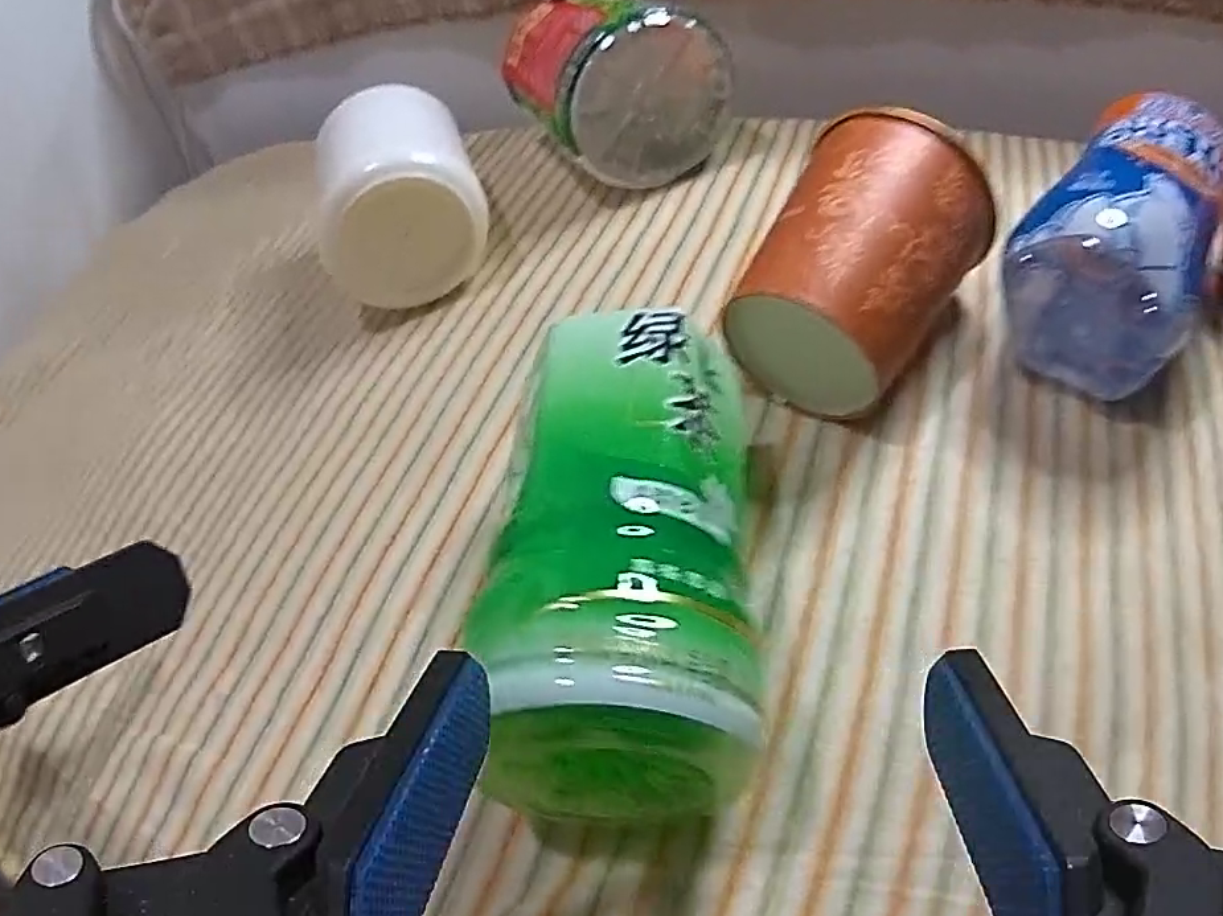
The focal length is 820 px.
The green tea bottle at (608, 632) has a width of 2.1 inches.
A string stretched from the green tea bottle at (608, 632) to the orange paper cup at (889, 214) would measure 5.9 inches.
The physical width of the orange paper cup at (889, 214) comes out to 2.3 inches.
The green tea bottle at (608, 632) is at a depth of 5.6 inches.
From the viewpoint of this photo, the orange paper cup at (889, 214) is 8.9 inches away.
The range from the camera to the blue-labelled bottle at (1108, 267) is 8.2 inches.
